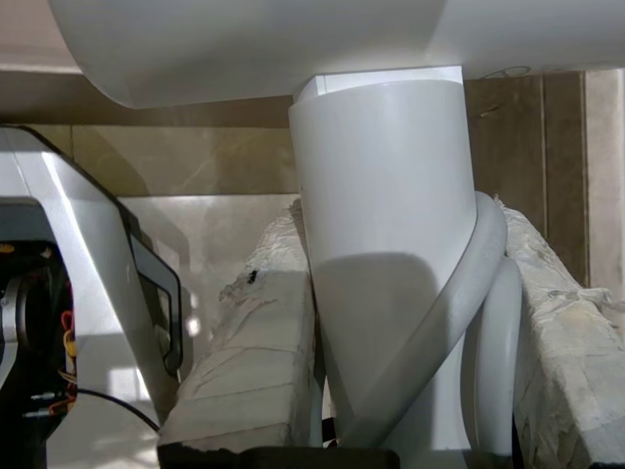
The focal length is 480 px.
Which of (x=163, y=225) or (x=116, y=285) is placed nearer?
(x=116, y=285)

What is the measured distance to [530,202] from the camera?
0.521 meters

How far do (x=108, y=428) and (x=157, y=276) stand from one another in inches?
8.00

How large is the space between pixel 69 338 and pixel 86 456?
0.152m

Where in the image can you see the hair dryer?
(391, 222)

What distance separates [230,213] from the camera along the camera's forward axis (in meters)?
0.905

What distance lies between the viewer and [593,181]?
0.442 metres

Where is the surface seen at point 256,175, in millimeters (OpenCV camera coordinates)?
(-100, -108, 914)

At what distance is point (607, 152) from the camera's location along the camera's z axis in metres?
0.444

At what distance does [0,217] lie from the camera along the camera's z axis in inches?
24.45

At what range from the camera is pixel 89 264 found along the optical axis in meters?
0.646

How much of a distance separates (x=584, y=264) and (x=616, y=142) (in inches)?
4.84

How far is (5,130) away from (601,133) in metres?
0.667

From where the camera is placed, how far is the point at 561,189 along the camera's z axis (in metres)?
0.474

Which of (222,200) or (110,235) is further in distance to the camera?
(222,200)

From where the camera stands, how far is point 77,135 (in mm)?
846

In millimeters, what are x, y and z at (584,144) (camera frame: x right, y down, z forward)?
(263, -87, 442)

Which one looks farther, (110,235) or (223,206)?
(223,206)
